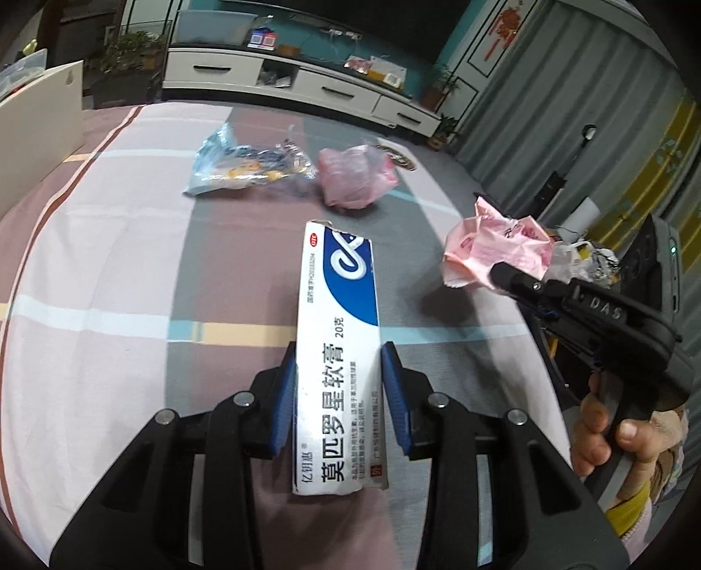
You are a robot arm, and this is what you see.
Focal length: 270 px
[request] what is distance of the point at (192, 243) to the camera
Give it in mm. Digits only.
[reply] 181
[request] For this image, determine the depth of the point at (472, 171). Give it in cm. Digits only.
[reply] 226.3
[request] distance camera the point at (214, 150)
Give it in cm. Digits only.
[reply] 20.5
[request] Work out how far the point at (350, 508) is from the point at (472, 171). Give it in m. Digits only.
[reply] 2.789
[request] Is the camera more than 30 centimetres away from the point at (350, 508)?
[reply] no
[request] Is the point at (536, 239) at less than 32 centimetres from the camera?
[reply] yes
